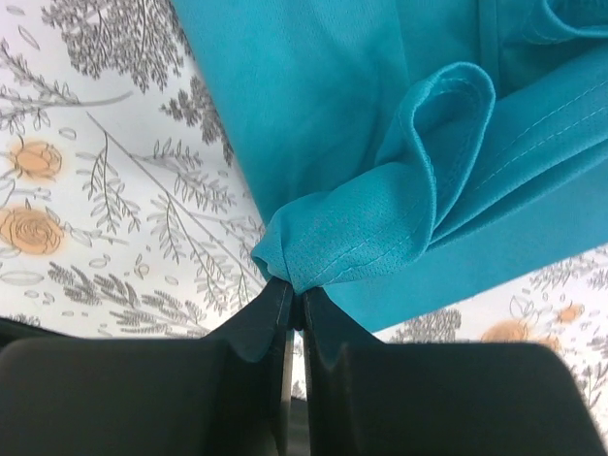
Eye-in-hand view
(1) Please report the distance between the lens and the spot at pixel <243, 67>.
Solution: 16.0 cm.
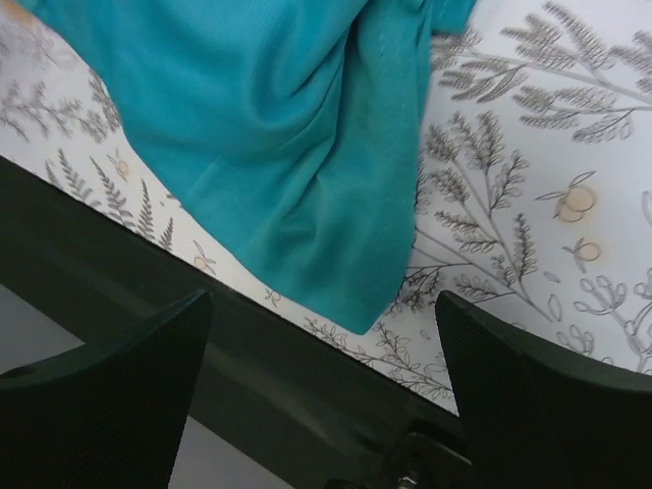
(2) Please report the distance between the lens and the spot at pixel <326, 199>.
Solution: 17.1 cm.
